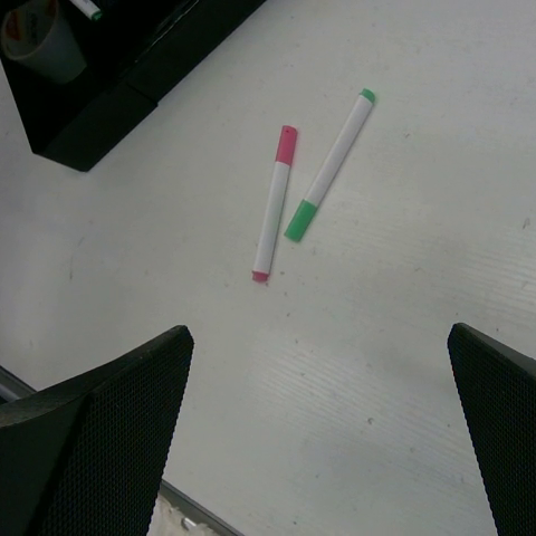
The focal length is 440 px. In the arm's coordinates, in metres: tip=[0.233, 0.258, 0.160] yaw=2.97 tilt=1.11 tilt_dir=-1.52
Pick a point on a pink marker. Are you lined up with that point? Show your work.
Pink marker: at (286, 147)
Spot straight below the gripper: (417, 341)
Error right in the image ≈ -0.093 m
Error up in the image ≈ 0.147 m
Image right, in the arm's axes = (cos(yaw), sin(yaw)) = (cos(2.97), sin(2.97)) = (-0.985, 0.171)
Image up, in the arm's axes = (-sin(yaw), cos(yaw)) = (-0.171, -0.985)
Move = error right × image right + error up × image up = -0.093 × (-0.985, 0.171) + 0.147 × (-0.171, -0.985) = (0.066, -0.161) m
New position = tip + move = (0.233, 0.258) + (0.066, -0.161) = (0.299, 0.097) m
Distance to move = √(0.066² + (-0.161)²) = 0.174 m
Lined up (within 0.02 m)? 0.174 ≥ 0.02, so no
